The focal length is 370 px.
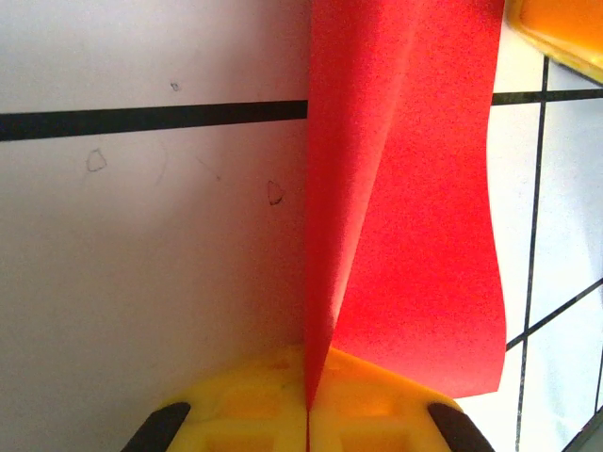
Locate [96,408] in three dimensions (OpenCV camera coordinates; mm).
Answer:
(-38, 34, 69)

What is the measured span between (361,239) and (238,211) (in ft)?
0.110

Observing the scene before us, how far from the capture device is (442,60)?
0.101m

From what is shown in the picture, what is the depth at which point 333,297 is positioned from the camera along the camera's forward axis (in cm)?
7.7

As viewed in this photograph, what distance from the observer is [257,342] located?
0.086m

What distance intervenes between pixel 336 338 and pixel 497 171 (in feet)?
0.273

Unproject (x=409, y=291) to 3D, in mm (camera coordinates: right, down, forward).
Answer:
(32, 18, 107)

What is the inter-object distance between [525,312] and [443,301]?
2.71 inches

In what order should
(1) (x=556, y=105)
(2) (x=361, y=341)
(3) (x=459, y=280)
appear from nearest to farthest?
(2) (x=361, y=341) → (3) (x=459, y=280) → (1) (x=556, y=105)

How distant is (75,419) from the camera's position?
0.067 meters

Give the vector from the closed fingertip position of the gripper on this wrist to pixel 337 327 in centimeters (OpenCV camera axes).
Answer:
(0.8, -0.9, 0.1)

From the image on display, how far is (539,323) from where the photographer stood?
0.556ft

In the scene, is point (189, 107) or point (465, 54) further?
point (465, 54)

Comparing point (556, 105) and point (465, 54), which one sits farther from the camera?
point (556, 105)

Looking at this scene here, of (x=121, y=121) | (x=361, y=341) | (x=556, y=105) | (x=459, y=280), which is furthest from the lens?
(x=556, y=105)

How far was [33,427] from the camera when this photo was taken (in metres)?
0.063

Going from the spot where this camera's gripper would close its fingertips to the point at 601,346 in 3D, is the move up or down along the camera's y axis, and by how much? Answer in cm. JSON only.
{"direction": "down", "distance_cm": 3.7}

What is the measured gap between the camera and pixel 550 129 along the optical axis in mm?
145

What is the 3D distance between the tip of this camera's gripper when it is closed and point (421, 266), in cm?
4.4

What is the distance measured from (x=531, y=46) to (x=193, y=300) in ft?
0.454

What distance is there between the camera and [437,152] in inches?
4.14

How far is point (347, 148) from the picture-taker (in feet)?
0.258

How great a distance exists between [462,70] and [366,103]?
0.045m

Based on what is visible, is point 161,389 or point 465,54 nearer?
point 161,389

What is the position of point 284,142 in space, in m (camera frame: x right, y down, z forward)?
(-0.003, -0.019, 0.081)

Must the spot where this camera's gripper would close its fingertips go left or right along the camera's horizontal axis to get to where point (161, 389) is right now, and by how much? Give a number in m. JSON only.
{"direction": "left", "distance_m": 0.029}
